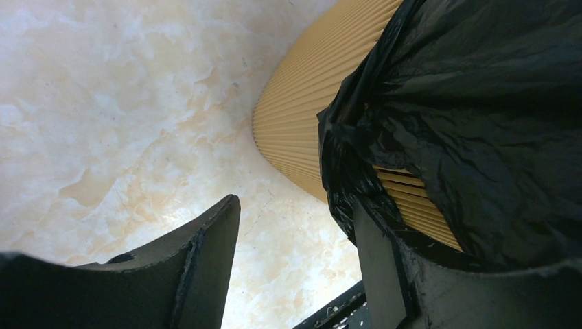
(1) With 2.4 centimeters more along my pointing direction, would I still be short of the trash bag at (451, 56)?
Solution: No
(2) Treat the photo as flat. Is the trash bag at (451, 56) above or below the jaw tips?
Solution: Above
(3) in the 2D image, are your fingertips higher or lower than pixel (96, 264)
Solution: Higher
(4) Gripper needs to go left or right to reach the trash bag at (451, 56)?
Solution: Right
